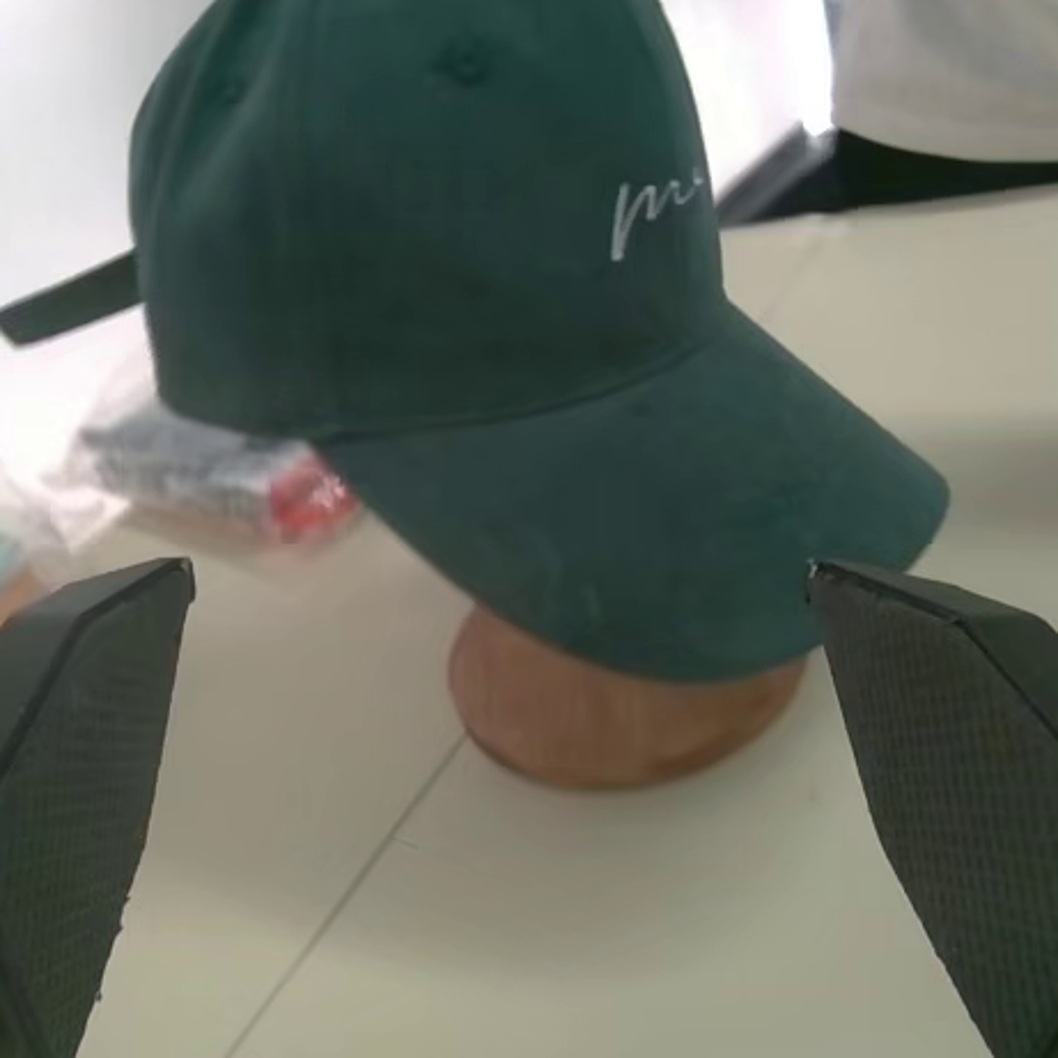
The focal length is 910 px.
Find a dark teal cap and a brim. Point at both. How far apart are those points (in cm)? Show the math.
Dark teal cap: at (425, 226), depth ≈ 20.3 cm
Brim: at (643, 524), depth ≈ 21.7 cm
Difference in the image plane ≈ 8.5 cm
Depth difference = 21.7 − 20.3 = 1.4 cm
Distance = √(difference in the image plane² + depth difference²) = √(8.5² + 1.4²) = 8.6 cm
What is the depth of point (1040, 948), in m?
0.066
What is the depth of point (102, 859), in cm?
7.7
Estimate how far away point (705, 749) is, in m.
0.296
